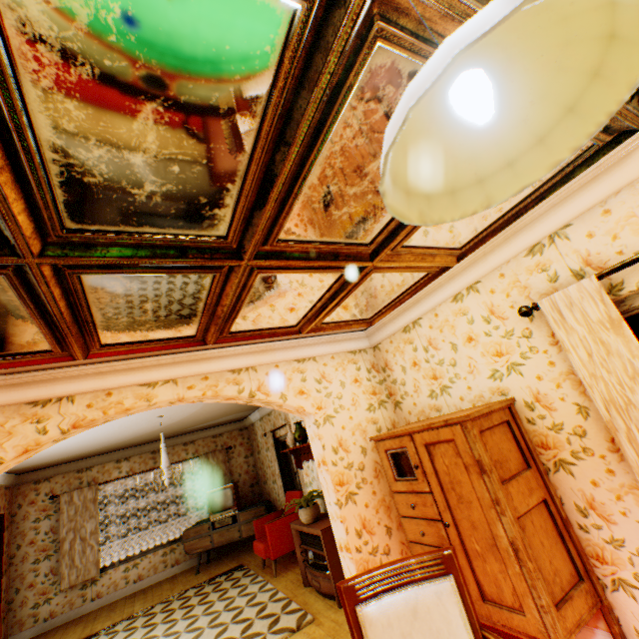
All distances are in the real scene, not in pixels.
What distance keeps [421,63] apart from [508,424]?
2.71m

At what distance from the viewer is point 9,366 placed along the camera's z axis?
2.33 metres

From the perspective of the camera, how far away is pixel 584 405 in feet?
7.78

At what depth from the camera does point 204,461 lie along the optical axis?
29.7ft

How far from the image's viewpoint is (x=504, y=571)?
90.5 inches

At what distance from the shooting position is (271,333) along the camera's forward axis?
3340 mm

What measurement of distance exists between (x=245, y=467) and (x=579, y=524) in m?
8.70

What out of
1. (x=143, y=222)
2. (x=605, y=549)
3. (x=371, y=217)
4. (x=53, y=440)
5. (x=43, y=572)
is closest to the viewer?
(x=143, y=222)

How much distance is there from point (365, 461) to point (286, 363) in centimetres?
145

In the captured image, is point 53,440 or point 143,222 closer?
point 143,222

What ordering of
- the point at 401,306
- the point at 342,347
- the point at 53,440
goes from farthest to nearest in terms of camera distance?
the point at 342,347 > the point at 401,306 > the point at 53,440

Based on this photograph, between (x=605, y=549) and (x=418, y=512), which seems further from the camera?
(x=418, y=512)

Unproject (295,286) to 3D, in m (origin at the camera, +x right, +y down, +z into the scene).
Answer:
(-0.19, -0.27, 2.54)

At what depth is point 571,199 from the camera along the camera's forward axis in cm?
229

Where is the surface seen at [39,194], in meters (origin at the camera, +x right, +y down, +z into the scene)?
(-1.05, -0.47, 1.20)

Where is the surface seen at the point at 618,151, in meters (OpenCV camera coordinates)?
(1.88, -1.06, 2.01)

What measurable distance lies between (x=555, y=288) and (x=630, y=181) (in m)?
0.79

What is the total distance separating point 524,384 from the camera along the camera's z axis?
273 centimetres

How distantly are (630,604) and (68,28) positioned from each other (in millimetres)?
4182

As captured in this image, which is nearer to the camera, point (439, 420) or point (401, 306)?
point (439, 420)

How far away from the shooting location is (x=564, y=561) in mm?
2371

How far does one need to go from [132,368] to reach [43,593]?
25.6 ft

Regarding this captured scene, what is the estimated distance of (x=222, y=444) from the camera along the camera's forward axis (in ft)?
31.2
